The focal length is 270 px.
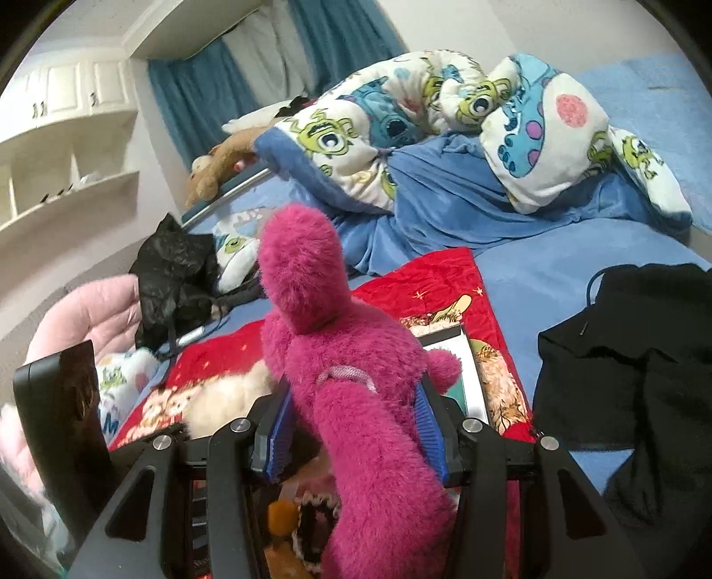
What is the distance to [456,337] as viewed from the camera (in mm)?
313

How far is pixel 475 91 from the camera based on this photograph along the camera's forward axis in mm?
526

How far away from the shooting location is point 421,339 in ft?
1.091

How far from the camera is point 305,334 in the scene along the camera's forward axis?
100mm

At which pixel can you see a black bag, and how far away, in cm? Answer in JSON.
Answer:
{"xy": [174, 272], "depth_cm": 105.0}

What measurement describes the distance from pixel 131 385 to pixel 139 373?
2.54 inches

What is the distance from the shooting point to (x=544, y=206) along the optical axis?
1.643ft

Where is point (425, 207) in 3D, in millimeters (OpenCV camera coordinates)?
(183, -243, 659)

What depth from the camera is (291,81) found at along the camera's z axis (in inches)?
52.67

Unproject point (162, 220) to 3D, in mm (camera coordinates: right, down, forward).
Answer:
(-1170, -500, 1317)

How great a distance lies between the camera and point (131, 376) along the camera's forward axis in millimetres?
679

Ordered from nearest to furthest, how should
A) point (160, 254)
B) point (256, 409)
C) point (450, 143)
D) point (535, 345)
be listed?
point (256, 409)
point (535, 345)
point (450, 143)
point (160, 254)

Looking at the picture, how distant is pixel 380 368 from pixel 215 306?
1.129 m

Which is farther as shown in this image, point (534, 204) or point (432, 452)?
point (534, 204)

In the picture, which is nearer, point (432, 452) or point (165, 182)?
point (432, 452)

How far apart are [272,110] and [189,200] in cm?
71.5

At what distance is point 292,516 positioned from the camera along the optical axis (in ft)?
0.610

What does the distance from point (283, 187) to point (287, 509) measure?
1.243 meters

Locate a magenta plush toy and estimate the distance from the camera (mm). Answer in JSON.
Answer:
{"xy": [338, 356], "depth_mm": 94}
